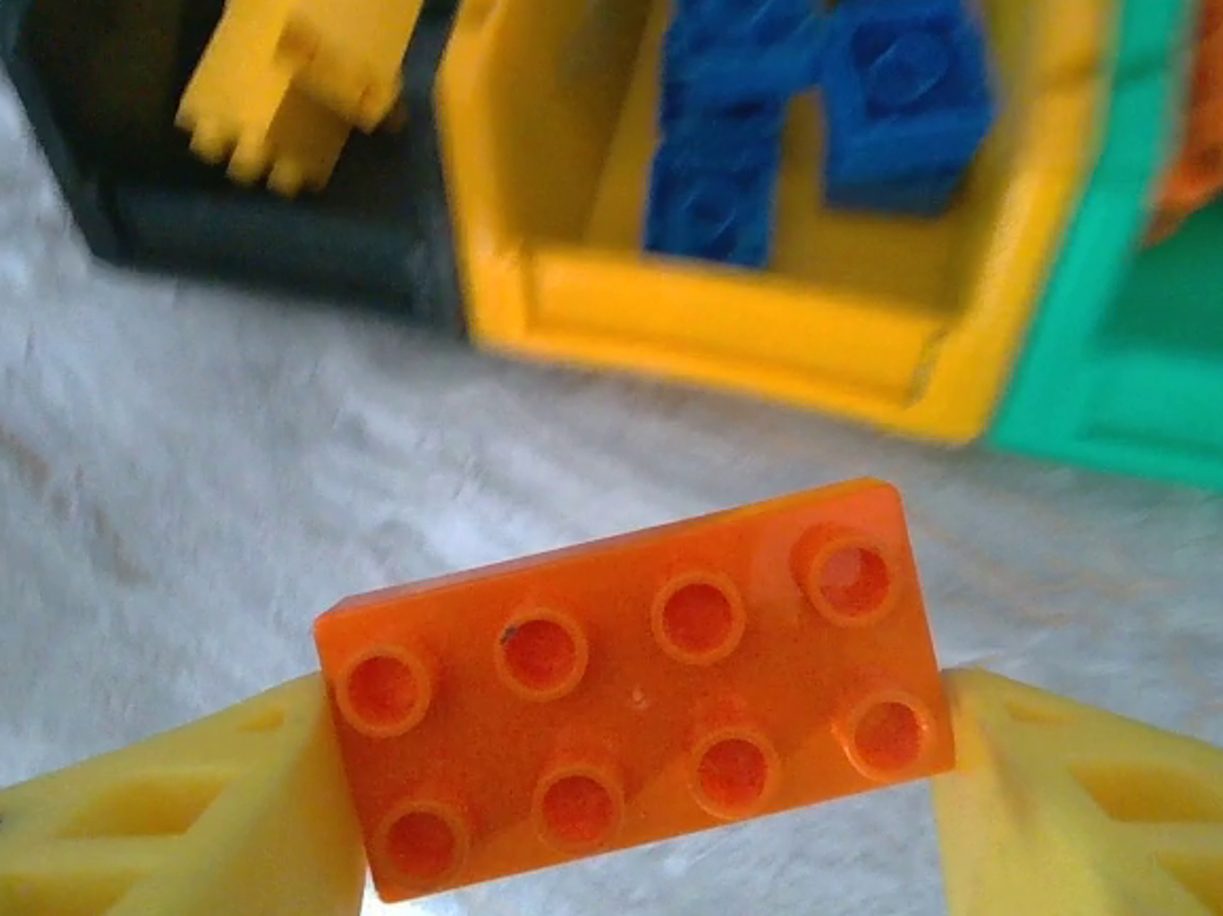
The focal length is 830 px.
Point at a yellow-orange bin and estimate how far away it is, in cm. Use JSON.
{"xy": [887, 322], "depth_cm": 17.1}
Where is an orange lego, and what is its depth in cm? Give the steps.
Location: (682, 678)
Edge pixels: (601, 542), (670, 837)
Span in the image = √((670 - 601)² + (837 - 542)²) = 303 px
Actual span ≈ 3.1 cm
Distance from the camera = focal length × actual span / span in the image = 830 × 3.1 / 303 = 8.5 cm
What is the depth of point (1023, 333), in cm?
15.9
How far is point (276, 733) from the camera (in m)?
0.078
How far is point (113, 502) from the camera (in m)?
0.249
